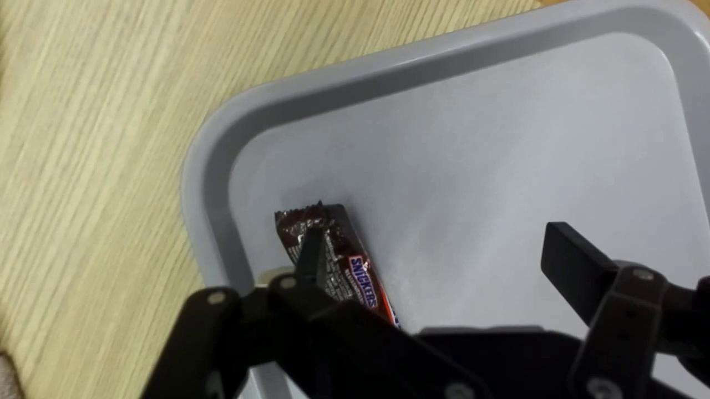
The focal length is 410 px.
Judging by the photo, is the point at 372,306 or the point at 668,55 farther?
the point at 668,55

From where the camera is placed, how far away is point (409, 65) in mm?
206

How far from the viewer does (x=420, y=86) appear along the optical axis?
0.732 ft

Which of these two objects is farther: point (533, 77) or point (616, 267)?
point (533, 77)

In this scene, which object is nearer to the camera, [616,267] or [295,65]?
[616,267]

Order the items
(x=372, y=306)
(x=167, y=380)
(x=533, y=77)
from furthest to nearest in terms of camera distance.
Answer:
(x=533, y=77) → (x=372, y=306) → (x=167, y=380)

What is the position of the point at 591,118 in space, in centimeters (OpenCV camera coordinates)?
(13.3, -4.6, 23.2)

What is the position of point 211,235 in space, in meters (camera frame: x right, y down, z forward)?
(-0.074, 0.019, 0.207)

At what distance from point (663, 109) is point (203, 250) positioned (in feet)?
0.88

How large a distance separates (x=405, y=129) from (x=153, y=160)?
0.14m

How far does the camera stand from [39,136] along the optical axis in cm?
21.1

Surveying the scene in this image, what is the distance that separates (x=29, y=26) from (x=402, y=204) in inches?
8.37

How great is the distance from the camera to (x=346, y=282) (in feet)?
0.66

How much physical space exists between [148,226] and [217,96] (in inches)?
3.11

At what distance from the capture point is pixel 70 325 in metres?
0.22

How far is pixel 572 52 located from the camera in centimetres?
22.8

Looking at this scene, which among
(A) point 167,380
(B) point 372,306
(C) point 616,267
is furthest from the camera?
(B) point 372,306

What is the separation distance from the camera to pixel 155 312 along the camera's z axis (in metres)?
0.22

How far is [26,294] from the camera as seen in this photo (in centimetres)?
21.6

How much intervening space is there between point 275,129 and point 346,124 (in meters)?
0.04

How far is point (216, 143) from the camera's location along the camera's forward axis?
0.21 meters

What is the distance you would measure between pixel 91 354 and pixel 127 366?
20 millimetres

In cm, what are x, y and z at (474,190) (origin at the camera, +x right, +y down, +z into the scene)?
(6.6, -0.5, 22.9)
